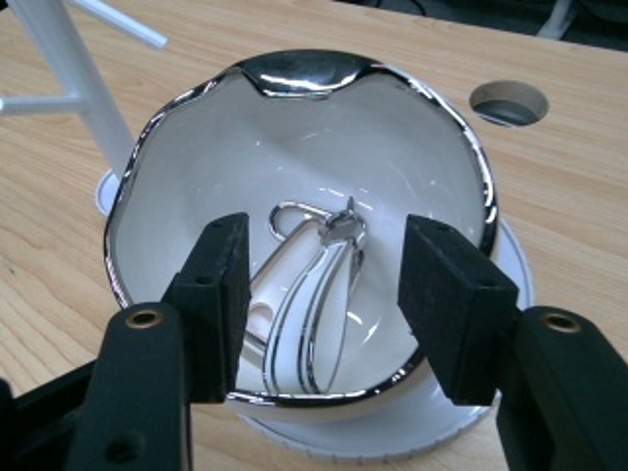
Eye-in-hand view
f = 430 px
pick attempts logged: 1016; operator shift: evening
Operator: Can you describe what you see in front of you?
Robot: A white bowl with a shiny silver rim sits on a pale round base on a light wood-grain surface, with a pale item with silver metal parts inside it. My two black gripper fingers reach in from the bottom of the view. There is also a round hole in the surface and part of a white stand-like frame at the upper left.
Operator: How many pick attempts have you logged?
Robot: I have logged 1016 pick attempts.
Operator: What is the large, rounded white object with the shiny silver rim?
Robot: It is a bowl.
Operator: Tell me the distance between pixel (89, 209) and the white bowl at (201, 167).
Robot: My estimate is 132 millimeters.
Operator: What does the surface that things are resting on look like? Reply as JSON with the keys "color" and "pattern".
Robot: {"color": "light brown", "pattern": "wood grain"}
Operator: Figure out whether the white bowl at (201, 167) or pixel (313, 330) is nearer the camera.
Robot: Pixel (313, 330), by the look of it.
